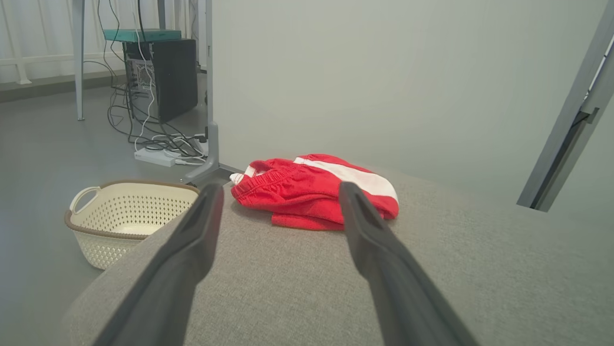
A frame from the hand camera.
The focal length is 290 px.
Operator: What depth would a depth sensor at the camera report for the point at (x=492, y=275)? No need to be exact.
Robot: 305 mm.
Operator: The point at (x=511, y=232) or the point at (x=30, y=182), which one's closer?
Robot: The point at (x=511, y=232), I think.
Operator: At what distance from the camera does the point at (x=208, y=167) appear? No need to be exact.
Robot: It's roughly 1055 mm from the lens.
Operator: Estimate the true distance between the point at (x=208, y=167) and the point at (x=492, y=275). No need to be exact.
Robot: About 932 mm apart.
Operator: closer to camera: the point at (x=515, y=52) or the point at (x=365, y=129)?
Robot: It looks like the point at (x=515, y=52) is nearer.
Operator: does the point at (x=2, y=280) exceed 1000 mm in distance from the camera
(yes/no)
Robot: no
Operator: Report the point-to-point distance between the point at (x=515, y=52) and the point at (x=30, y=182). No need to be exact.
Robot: I'd say 1438 mm.
